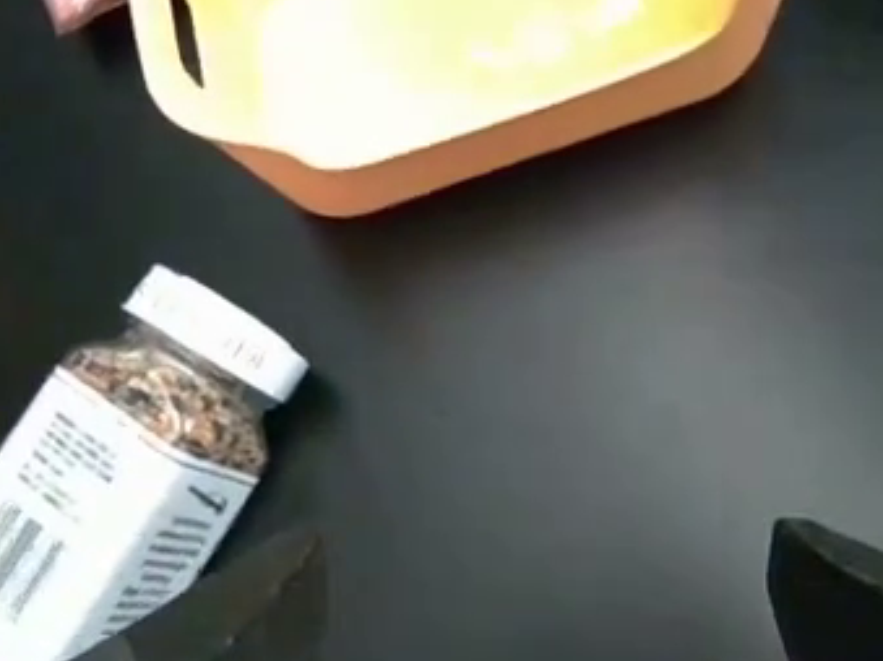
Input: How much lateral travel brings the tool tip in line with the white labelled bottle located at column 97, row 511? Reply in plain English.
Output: From here, 9.3 centimeters to the left.
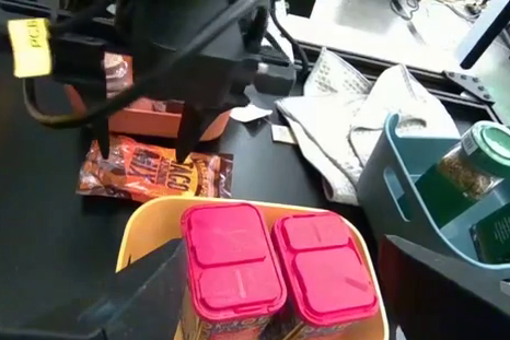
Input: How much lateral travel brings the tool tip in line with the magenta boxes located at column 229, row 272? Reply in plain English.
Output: From here, 2.0 centimeters to the left.
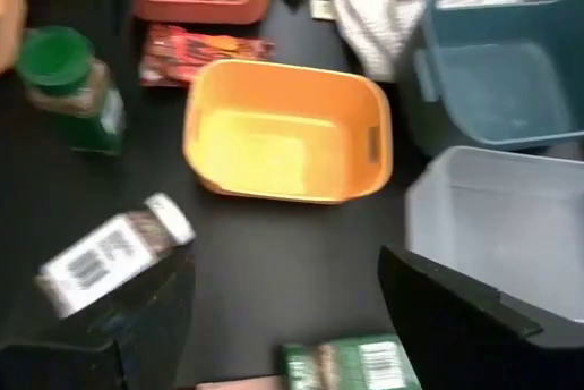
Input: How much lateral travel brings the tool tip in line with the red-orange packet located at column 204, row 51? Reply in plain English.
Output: From here, 5.4 centimeters to the left.
